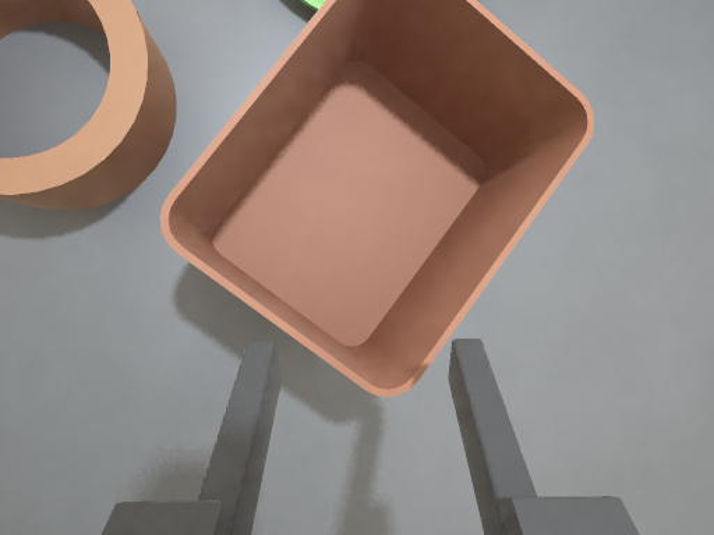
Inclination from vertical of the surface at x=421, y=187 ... 90°
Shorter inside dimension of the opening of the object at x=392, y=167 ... 9.5 centimeters
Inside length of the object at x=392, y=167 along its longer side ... 12.3 centimeters
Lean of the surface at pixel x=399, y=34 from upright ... 0°
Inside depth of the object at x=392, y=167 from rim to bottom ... 8.5 centimeters
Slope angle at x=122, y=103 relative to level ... 0°
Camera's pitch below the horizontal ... 81°
